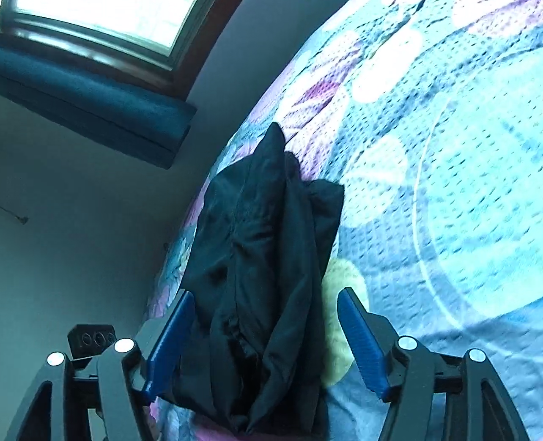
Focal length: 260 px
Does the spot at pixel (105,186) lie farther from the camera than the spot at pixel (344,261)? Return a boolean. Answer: True
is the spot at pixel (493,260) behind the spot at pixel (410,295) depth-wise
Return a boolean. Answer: False
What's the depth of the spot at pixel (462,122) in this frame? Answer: 126 millimeters.
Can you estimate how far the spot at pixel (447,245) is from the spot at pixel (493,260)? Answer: 31 millimeters.
